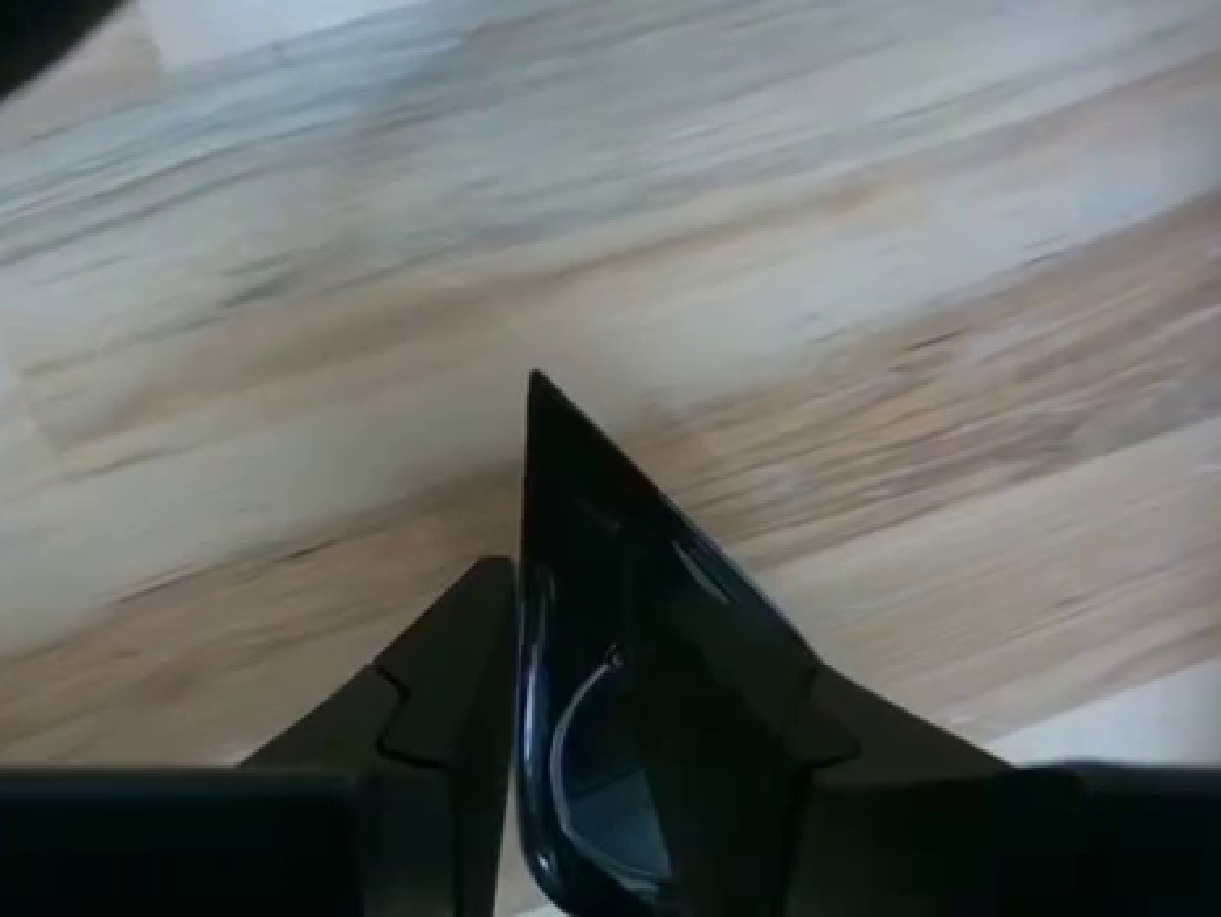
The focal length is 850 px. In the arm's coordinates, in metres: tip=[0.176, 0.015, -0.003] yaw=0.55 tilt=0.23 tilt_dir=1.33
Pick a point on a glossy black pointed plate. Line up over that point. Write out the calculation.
Glossy black pointed plate: at (627, 640)
Spot straight below the gripper: (574, 602)
Gap right in the image ≈ 0.004 m
Gap up in the image ≈ -0.001 m
Image right, in the arm's axes = (cos(yaw), sin(yaw)) = (cos(0.55), sin(0.55)) = (0.853, 0.523)
Image up, in the arm's axes = (-sin(yaw), cos(yaw)) = (-0.523, 0.853)
Move = gap right * image right + gap up * image up = 0.004 * (0.853, 0.523) + (-0.001) * (-0.523, 0.853) = (0.004, 0.001) m
Goal = tip + move = (0.176, 0.015) + (0.004, 0.001) = (0.180, 0.016) m
Distance to move = sqrt(0.004^2 + 0.001^2) = 0.004 m
Already lined up (within 0.02 m)? 0.004 < 0.02, so yes
